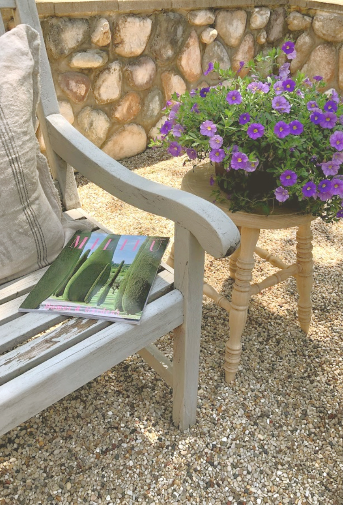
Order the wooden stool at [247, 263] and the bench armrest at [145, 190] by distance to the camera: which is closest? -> bench armrest
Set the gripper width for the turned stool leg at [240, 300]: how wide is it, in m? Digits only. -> 0.04
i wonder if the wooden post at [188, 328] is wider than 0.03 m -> Yes
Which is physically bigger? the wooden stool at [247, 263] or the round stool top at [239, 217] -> wooden stool
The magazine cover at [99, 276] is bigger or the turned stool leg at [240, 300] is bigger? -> turned stool leg
